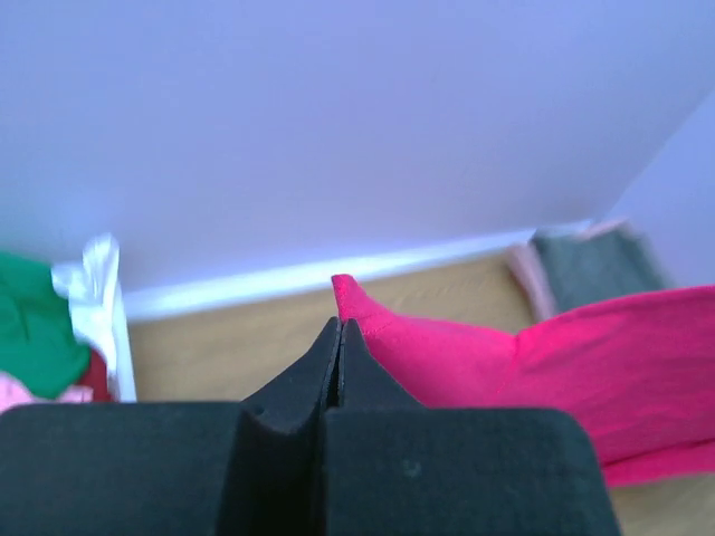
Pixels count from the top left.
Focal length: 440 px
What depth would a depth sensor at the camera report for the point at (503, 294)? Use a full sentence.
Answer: The camera sees the point at (503, 294) at a depth of 75.3 cm.
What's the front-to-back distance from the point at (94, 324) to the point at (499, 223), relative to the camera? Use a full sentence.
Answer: Measured from the camera, the point at (499, 223) sits behind the point at (94, 324) by 34.7 cm.
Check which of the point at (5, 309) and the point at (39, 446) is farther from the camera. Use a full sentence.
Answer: Measured from the camera, the farther of the point at (5, 309) and the point at (39, 446) is the point at (5, 309).
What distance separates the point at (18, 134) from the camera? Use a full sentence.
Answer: From where the picture was taken, the point at (18, 134) is about 39.0 cm away.
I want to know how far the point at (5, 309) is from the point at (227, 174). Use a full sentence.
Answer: The distance of the point at (5, 309) from the point at (227, 174) is about 27.8 cm.
